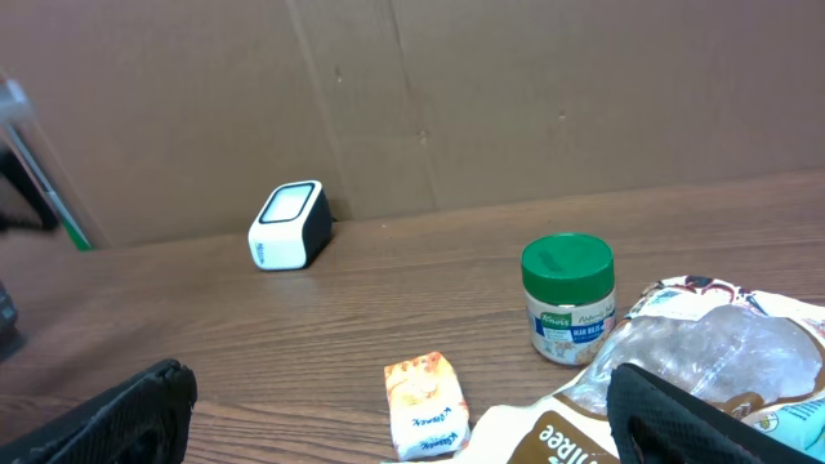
If the image is split into two equal columns numbered 0 and 1 from the right, which holds the jar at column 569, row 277, column 1 or column 0?
column 0
Which side of the jar, left or right from the camera's view, is nearer to the white box-shaped barcode scanner for a hand to reach in?
left
Does reaching the white box-shaped barcode scanner with the camera take a longer move than reaching the jar?
yes
